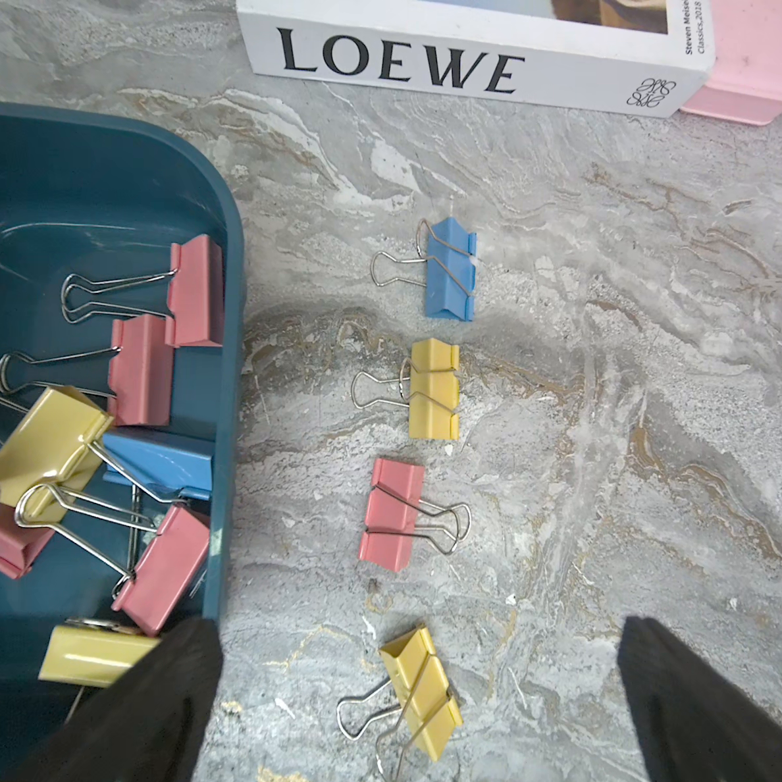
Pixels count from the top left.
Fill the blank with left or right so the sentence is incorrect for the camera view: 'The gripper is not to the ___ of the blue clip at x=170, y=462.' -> right
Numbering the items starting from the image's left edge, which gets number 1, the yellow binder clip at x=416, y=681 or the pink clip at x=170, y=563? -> the pink clip
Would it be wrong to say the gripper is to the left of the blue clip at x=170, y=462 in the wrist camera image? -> yes
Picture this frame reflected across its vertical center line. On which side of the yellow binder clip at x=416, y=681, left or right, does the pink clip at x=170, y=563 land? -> right
